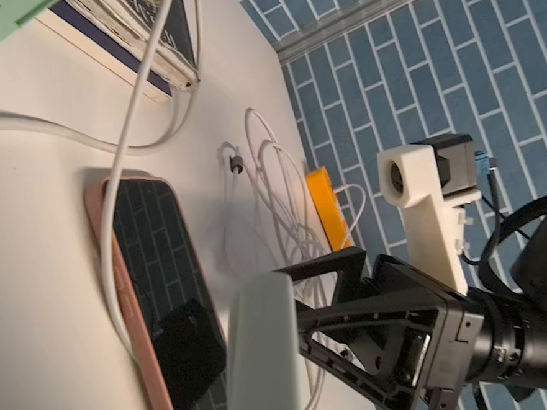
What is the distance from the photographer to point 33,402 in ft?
0.487

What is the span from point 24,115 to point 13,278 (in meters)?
0.073

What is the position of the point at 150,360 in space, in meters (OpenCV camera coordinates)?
(-0.061, 0.071, 0.199)

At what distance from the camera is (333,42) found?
32.86 inches

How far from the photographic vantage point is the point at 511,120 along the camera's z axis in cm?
72.0

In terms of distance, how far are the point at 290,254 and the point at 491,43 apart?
1.741 ft

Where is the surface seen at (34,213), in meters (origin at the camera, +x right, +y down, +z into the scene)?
(-0.104, 0.004, 0.176)

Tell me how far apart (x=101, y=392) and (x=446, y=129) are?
71.8 centimetres

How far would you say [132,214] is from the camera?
22.1 cm

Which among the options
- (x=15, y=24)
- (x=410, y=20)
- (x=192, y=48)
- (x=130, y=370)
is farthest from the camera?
(x=410, y=20)

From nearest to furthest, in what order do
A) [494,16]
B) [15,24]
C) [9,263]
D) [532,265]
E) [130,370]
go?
[9,263] < [15,24] < [130,370] < [532,265] < [494,16]

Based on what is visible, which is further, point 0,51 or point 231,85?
point 231,85

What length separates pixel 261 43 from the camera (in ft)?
2.281

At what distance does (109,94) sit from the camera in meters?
0.255

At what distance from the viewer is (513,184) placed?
0.712 m

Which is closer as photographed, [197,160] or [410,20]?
[197,160]

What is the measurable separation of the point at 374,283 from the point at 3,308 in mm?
213

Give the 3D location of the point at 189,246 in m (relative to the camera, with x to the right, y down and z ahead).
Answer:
(-0.054, 0.025, 0.260)

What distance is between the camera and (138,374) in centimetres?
20.5

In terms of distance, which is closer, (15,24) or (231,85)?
(15,24)

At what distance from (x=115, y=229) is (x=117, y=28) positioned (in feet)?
0.404

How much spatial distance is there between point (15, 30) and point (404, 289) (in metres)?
0.238

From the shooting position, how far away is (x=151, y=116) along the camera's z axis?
0.293m
